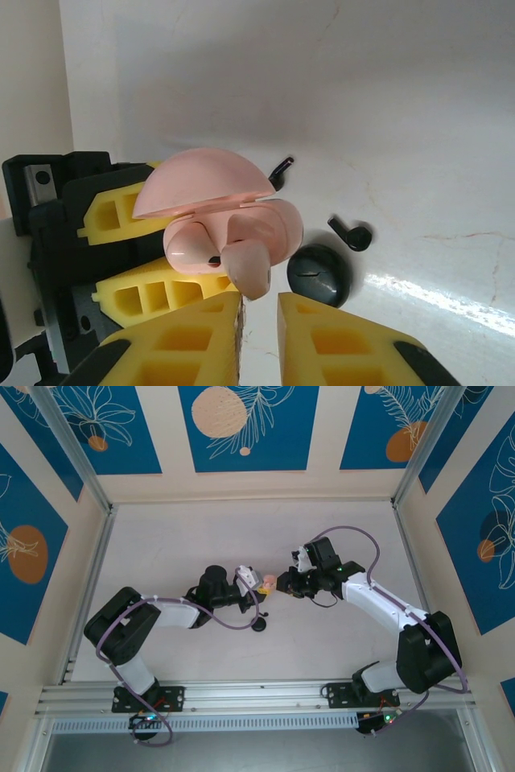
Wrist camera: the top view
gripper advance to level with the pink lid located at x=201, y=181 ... 0.014 metres
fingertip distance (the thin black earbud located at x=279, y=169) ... 0.162 metres
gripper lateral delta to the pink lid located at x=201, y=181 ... left 0.017 metres
